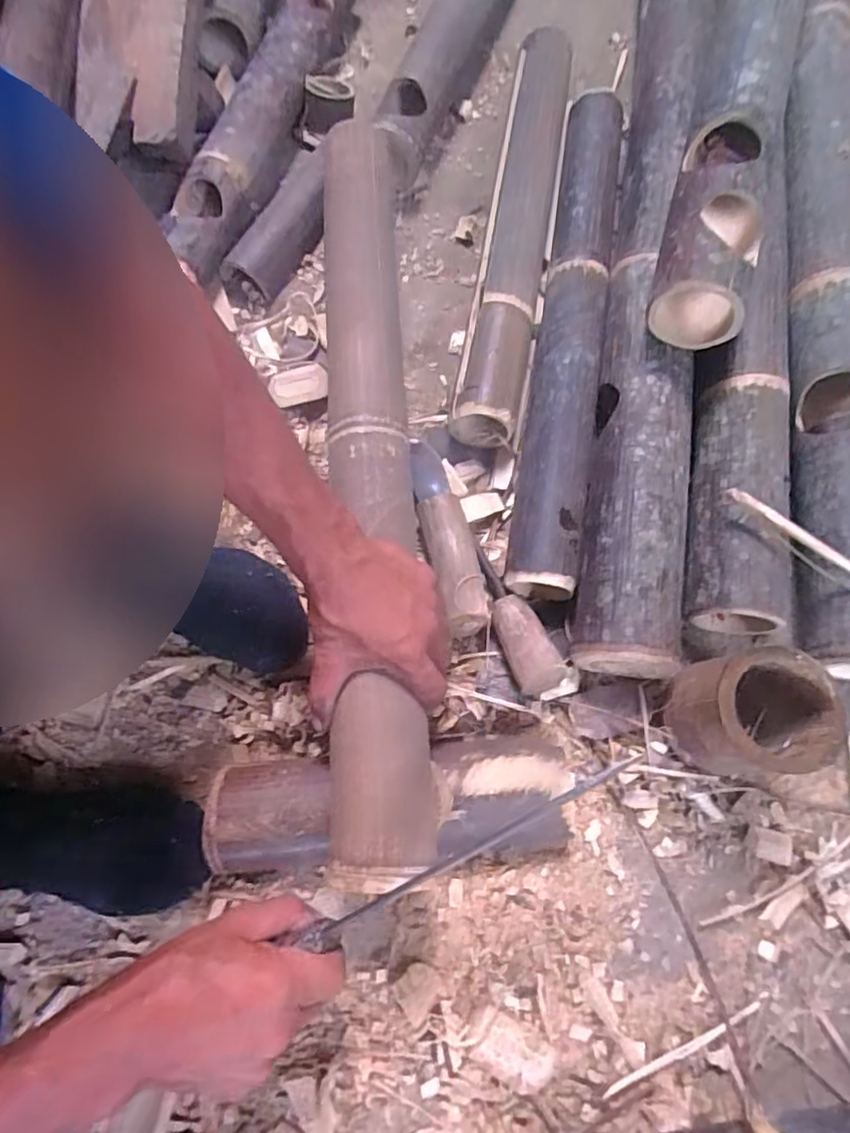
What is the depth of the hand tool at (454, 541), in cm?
55.9
